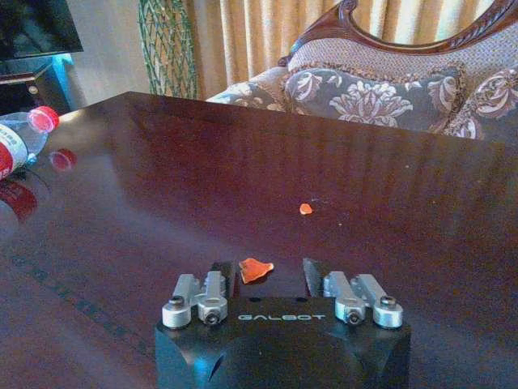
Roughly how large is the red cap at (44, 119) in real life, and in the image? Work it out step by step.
Actual size ≈ 4.0 cm
Endpoints: (28, 119), (58, 119)
Apparent size = 58 - 28 = 30 px
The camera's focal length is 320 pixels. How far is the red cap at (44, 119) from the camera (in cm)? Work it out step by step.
Depth = focal length · actual size / apparent size = 320 · 4.0 / 30 = 42.7 cm
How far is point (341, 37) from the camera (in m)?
1.431
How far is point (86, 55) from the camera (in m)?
2.217
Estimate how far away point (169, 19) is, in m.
1.719
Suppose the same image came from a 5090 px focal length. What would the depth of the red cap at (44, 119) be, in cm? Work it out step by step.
Depth = focal length · actual size / apparent size = 5090 · 4.0 / 30 = 678.7 cm
